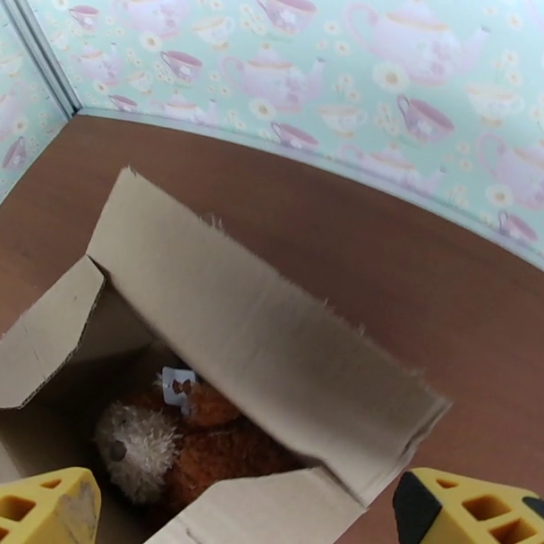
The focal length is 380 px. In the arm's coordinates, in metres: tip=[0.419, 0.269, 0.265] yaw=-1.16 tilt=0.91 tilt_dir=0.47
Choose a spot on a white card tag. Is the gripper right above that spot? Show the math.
White card tag: pixel (178, 380)
Going straight down, the gripper lands at: (273, 475)
Gap right in the picture ≈ -0.078 m
Gap up in the picture ≈ 0.071 m
Picture right, in the arm's axes = (cos(yaw), sin(yaw)) = (cos(-1.16), sin(-1.16)) = (0.399, -0.917)
Picture up, in the arm's axes = (-sin(yaw), cos(yaw)) = (0.917, 0.399)
Move = gap right × picture right + gap up × picture up = -0.078 × (0.399, -0.917) + 0.071 × (0.917, 0.399) = (0.034, 0.100) m
New position = tip + move = (0.419, 0.269) + (0.034, 0.100) = (0.453, 0.369) m
Length of the move = √(0.034² + 0.100²) = 0.106 m
Lined up (within 0.02 m)? 0.106 ≥ 0.02, so no
